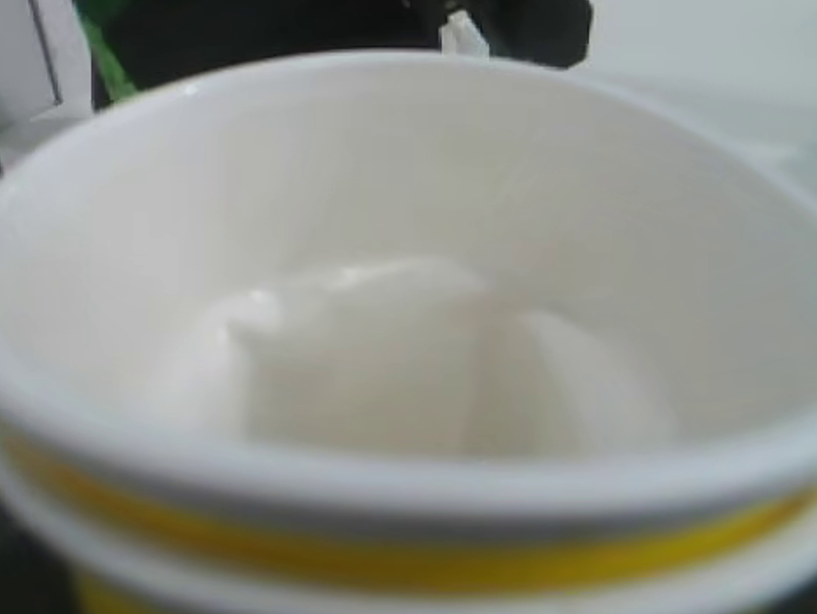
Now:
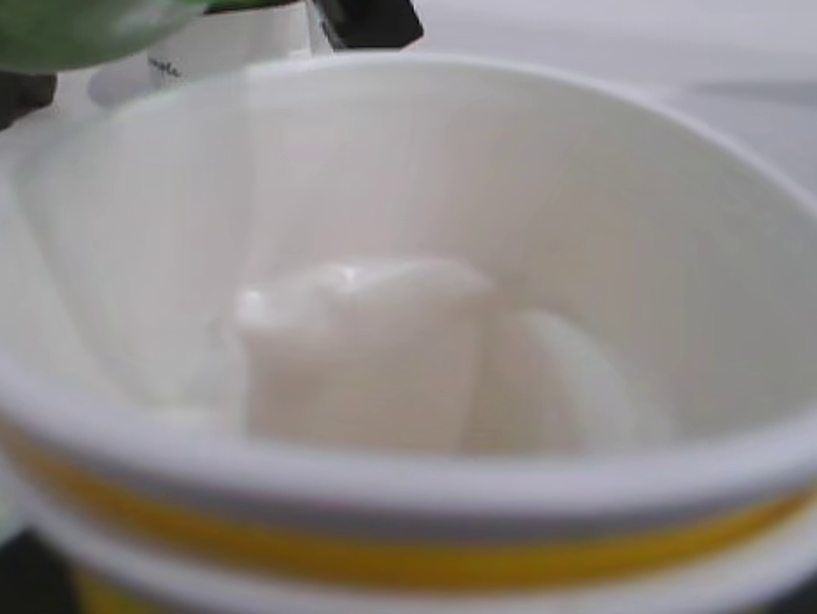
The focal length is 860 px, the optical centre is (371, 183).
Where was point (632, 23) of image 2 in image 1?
[771, 86]
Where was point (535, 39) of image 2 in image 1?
[672, 100]
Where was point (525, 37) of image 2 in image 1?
[661, 98]
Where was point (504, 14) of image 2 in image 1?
[640, 76]
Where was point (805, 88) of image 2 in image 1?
out of view
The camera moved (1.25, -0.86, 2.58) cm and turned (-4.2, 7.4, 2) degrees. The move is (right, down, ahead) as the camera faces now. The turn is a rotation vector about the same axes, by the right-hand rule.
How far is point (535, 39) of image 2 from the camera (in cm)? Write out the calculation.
Match in image 1: (672, 100)
Lens distortion: small
Corrected for the turn = (672, 100) rotated by (4.2, -7.4, -2) degrees = (550, 32)
Shift in x = 550 − 535 = 15 px
Pixels from centre = 550 − 371 = 179 px
Depth = (focal length × move right − pixels from centre × move ahead) / shift = (860 × 1.25 − 179 × 2.58) / 15 = (1075 − 461.82) / 15 = 613.18 / 15 = 40.9 cm
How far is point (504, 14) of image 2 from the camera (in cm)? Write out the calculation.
Match in image 1: (640, 76)
Lens distortion: small
Corrected for the turn = (640, 76) rotated by (4.2, -7.4, -2) degrees = (520, 8)
Shift in x = 520 − 504 = 16 px
Pixels from centre = 520 − 371 = 149 px
Depth = (focal length × move right − pixels from centre × move ahead) / shift = (860 × 1.25 − 149 × 2.58) / 16 = (1075 − 384.42) / 16 = 690.58 / 16 = 43.2 cm
